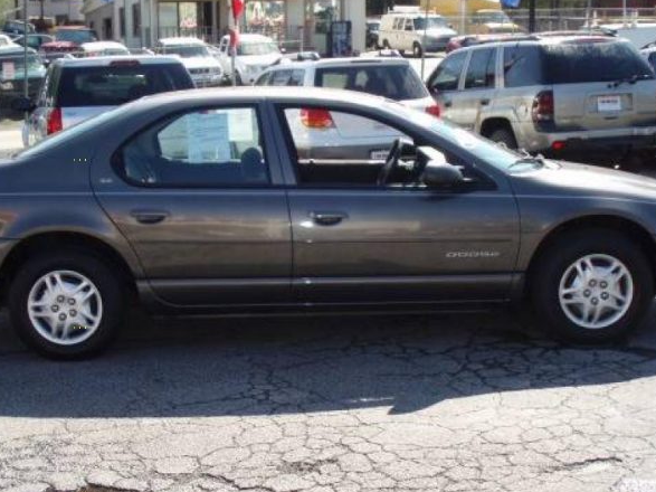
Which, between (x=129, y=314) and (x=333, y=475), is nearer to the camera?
(x=333, y=475)

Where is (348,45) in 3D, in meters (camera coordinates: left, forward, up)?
(-0.87, 45.70, 8.75)

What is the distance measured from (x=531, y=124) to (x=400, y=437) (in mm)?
8485

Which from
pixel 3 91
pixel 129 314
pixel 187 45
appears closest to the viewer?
pixel 129 314

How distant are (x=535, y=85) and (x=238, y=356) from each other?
773 cm

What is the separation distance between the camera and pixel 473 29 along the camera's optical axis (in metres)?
52.5

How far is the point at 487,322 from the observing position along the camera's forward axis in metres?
6.80

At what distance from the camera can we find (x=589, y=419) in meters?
5.08

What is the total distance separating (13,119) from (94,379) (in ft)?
73.0

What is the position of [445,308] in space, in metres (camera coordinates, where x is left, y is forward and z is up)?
(-0.69, 6.16, -0.37)

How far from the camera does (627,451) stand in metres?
4.70

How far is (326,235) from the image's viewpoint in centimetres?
596

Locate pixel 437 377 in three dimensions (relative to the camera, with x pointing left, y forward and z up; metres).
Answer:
(-0.60, 5.72, -0.72)

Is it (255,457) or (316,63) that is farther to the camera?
(316,63)

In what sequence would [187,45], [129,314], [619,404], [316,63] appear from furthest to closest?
[187,45]
[316,63]
[129,314]
[619,404]

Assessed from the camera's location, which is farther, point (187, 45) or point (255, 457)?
point (187, 45)

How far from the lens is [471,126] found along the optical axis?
13987mm

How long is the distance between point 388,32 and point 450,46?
29.6 feet

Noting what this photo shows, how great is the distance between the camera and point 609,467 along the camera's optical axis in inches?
178

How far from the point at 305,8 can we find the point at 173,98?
42.3m

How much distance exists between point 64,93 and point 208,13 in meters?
36.8

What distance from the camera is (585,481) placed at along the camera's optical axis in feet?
14.4

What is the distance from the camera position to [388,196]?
19.8ft
